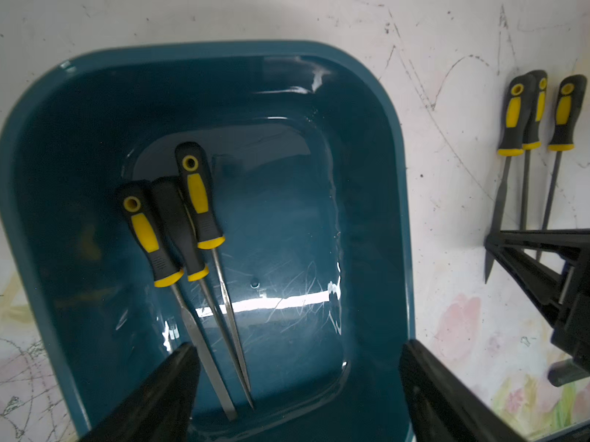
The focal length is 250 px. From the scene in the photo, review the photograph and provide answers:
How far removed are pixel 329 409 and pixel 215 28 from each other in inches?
10.53

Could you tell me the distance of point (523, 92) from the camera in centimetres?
19.8

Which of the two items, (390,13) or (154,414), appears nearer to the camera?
(154,414)

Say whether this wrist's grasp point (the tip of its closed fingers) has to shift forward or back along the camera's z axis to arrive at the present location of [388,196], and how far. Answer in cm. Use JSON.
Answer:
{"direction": "forward", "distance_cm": 3.7}

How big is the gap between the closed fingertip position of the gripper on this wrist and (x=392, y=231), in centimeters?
7.9

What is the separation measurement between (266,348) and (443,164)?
20.4 cm

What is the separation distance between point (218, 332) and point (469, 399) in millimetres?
156

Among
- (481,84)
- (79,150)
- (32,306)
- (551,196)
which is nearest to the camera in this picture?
(32,306)

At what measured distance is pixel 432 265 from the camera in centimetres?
22.5

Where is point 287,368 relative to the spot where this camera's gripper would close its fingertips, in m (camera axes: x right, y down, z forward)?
(-0.008, 0.062, 0.104)

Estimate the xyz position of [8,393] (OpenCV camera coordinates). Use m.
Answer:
(-0.175, 0.099, 0.158)

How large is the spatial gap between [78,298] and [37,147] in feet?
0.202

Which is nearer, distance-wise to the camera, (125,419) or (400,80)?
(125,419)

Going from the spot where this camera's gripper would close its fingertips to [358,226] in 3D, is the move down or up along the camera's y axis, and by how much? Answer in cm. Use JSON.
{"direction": "up", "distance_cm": 4.5}

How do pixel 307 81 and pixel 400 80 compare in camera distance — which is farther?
pixel 400 80

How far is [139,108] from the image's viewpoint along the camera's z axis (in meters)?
0.128

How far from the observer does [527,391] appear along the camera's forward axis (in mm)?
292

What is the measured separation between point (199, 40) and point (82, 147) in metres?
0.088

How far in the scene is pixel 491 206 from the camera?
0.759 ft

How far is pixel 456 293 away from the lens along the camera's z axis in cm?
23.9

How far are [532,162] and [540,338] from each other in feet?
0.632

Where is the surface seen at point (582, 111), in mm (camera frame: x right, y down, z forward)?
(291, -104, 242)

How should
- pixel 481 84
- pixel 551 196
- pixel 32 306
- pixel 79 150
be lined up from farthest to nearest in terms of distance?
pixel 551 196
pixel 481 84
pixel 79 150
pixel 32 306

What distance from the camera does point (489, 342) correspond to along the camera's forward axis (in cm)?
26.2

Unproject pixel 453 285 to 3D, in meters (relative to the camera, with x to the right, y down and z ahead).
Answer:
(0.151, 0.058, 0.236)

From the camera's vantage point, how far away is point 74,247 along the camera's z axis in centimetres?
11.7

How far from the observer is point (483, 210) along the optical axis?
9.07 inches
